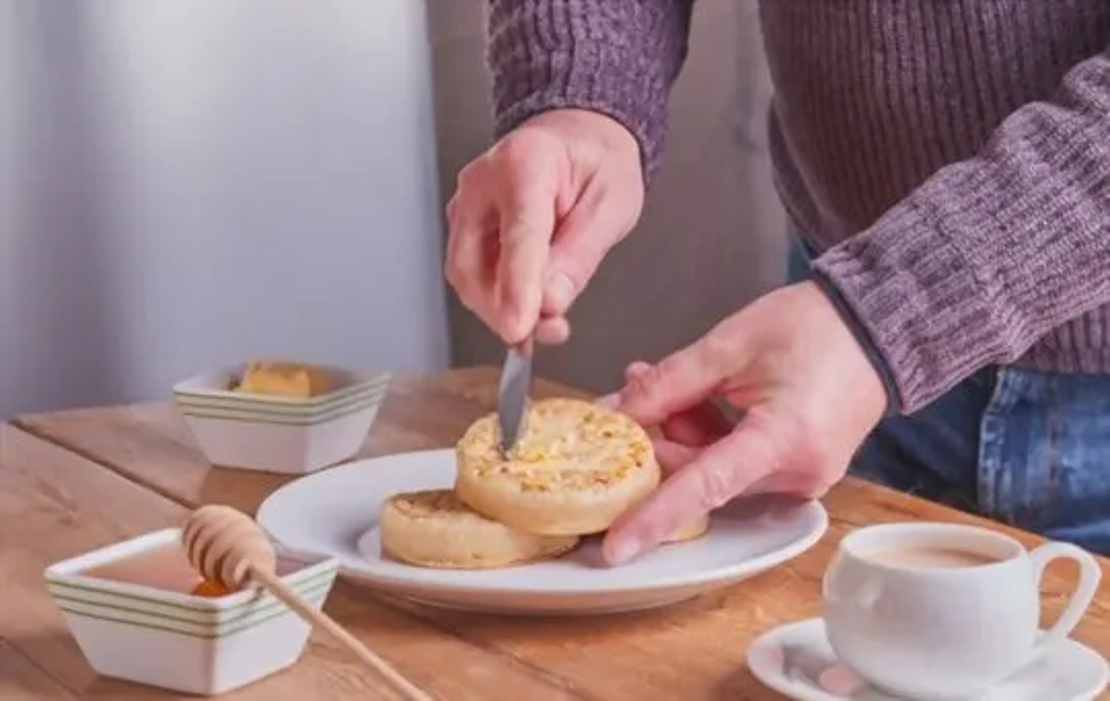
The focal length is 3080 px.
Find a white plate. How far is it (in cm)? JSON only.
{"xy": [543, 582], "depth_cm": 135.5}
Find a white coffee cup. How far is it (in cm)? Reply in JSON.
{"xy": [944, 607], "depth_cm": 123.8}
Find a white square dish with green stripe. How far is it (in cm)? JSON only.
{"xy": [183, 621], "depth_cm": 127.6}
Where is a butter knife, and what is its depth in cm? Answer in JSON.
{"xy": [514, 393], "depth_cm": 147.4}
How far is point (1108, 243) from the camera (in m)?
1.482
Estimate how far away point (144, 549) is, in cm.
135.1
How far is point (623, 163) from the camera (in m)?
1.640
